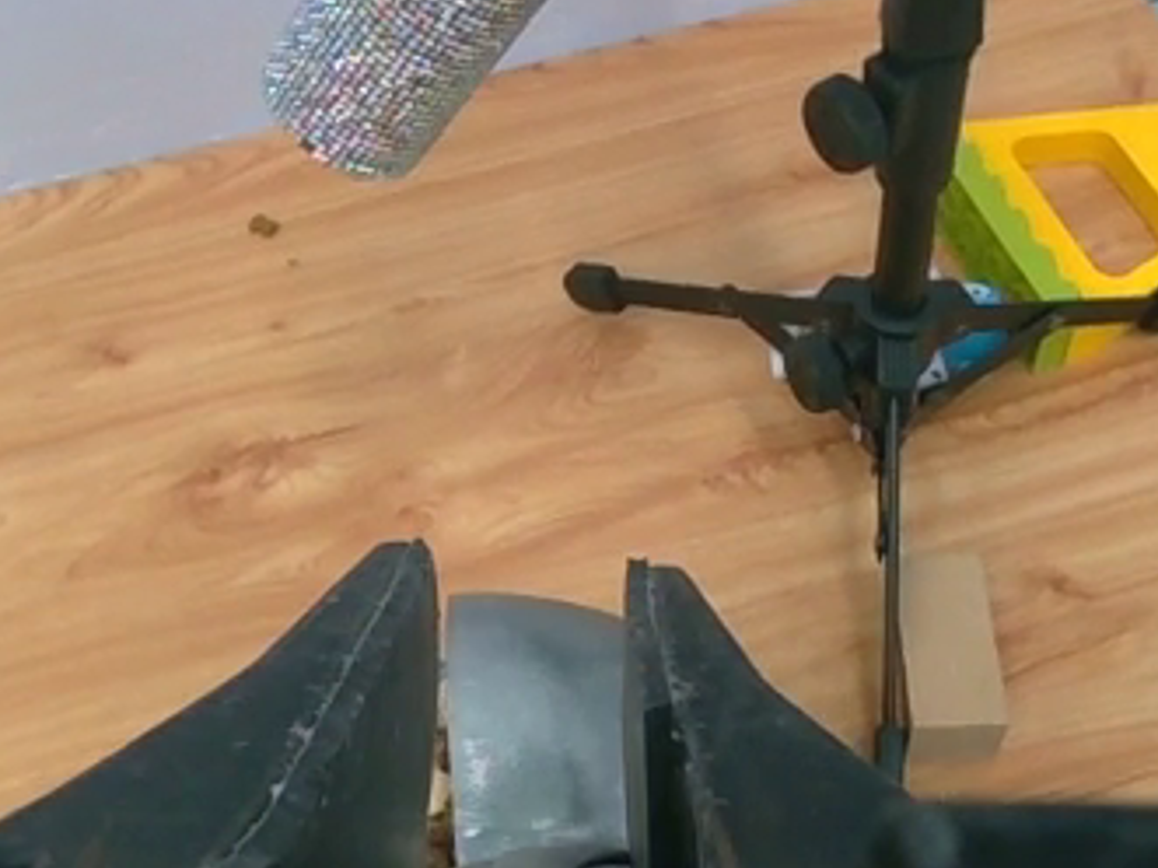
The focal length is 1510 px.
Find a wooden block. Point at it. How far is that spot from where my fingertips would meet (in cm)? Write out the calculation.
Where the fingertips would meet: at (526, 586), depth ~ 14.9 cm
Wooden block: at (946, 596), depth ~ 39.8 cm
Forward = object depth - fingertip depth = 39.8 - 14.9 = 24.9 cm
Right of the fingertips ~ 10.1 cm
Down from the fingertips ~ 3.3 cm
Distance = sqrt(forward**2 + right**2 + down**2) = sqrt(24.9**2 + 10.1**2 + 3.3**2) = 27.1 cm
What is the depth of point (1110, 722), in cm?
40.0
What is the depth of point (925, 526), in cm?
44.0
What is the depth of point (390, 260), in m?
0.517
